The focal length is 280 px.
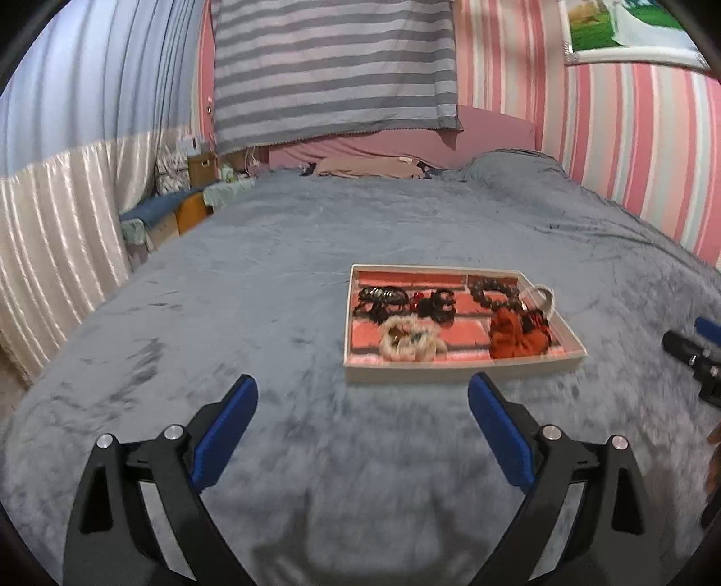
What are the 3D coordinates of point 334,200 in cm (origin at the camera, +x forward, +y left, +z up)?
(99.8, 10.2, 35.6)

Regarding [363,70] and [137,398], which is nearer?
[137,398]

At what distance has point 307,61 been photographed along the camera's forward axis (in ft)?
4.422

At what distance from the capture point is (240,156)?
1.760 m

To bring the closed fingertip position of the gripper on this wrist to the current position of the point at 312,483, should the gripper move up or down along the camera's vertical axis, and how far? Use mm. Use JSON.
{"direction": "down", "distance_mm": 131}

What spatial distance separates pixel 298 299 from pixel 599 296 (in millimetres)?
629

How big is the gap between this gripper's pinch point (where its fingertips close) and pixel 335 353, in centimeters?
22.0

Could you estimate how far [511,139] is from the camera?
5.295 ft

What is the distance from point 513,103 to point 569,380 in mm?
2262

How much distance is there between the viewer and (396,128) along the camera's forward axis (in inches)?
64.13

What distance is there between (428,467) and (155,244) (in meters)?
1.824

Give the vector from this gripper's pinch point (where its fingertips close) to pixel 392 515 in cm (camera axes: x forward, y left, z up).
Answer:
(4.7, -2.6, -14.9)

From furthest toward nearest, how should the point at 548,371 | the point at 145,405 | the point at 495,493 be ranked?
1. the point at 548,371
2. the point at 145,405
3. the point at 495,493

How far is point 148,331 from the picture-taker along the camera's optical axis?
0.356 meters

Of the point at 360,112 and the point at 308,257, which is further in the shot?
the point at 360,112

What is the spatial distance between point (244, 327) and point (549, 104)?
7.617ft

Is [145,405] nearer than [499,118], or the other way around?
[145,405]

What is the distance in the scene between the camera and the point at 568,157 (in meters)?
1.290

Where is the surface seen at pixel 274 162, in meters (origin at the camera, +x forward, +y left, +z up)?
(1.749, 0.617, 0.948)

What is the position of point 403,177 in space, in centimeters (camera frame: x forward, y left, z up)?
(149.6, -24.6, 68.2)

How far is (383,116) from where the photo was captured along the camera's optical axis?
5.204 ft

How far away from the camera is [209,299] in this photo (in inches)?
17.33

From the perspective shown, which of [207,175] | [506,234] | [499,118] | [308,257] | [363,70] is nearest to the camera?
[308,257]

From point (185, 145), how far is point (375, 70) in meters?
1.499

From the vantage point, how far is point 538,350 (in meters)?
0.296

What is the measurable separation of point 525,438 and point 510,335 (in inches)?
11.15

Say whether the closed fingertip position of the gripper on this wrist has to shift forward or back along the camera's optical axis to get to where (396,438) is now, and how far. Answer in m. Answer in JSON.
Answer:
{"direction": "forward", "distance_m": 0.113}
